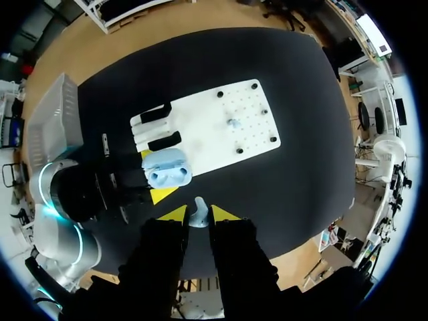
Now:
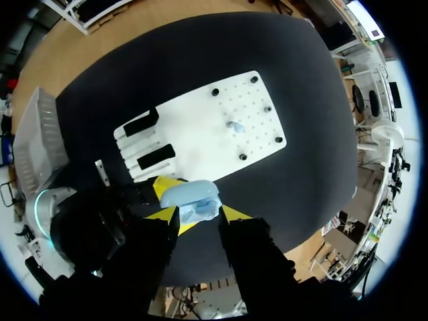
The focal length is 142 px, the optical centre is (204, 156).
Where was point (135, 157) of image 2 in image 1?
[146, 142]
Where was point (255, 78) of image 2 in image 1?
[255, 85]
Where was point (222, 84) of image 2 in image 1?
[226, 88]
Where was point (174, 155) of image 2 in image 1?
[179, 141]
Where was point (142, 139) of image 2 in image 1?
[154, 128]
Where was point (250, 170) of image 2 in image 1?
[245, 164]
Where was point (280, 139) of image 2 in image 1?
[274, 139]
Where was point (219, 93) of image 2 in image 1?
[223, 95]
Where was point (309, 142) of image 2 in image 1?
[303, 146]
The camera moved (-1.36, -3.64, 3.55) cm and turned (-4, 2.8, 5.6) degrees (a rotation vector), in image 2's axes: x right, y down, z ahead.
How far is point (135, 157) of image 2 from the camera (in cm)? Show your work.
Same point in image 1: (146, 142)
Lens distortion: too large to triangulate
Estimated depth ≈ 23.3 cm
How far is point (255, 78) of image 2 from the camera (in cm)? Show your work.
Same point in image 1: (255, 85)
Lens distortion: too large to triangulate
Estimated depth ≈ 21.8 cm
